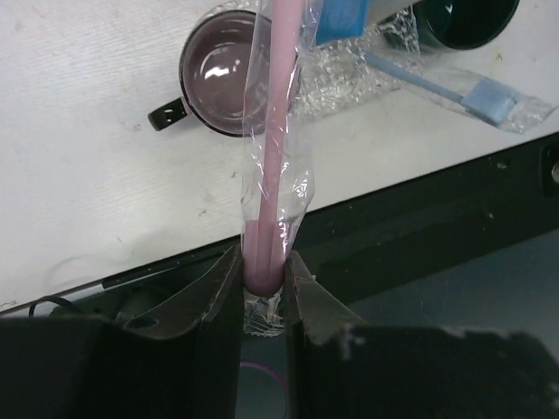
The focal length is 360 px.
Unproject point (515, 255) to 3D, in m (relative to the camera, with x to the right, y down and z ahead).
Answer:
(0.326, 0.064, 0.489)

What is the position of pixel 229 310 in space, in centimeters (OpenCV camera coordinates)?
(-1.1, 2.3, 8.1)

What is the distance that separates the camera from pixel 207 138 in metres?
0.36

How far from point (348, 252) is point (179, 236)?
197mm

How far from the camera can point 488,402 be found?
0.03 meters

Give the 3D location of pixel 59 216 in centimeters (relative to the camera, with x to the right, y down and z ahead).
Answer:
(-22.0, 0.7, 35.1)

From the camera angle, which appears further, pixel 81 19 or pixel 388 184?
pixel 388 184

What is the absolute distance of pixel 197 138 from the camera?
1.171 ft

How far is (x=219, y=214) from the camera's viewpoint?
38.5 cm

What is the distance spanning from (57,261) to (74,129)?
0.453 ft

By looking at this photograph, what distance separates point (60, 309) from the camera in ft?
1.23

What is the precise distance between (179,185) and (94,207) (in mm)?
88

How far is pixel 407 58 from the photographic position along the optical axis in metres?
0.29

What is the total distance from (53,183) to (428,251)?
1.416 feet

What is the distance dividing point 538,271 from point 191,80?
532 millimetres

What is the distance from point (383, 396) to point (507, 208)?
518 millimetres

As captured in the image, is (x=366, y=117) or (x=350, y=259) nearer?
(x=366, y=117)

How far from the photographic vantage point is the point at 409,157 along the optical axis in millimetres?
411

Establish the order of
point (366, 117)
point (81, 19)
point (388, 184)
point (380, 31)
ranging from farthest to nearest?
point (388, 184) > point (366, 117) > point (81, 19) > point (380, 31)

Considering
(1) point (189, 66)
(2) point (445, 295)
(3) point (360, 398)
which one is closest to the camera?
(3) point (360, 398)

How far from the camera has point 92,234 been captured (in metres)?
0.36

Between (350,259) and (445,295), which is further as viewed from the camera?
(445,295)

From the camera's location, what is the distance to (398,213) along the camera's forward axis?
0.43m
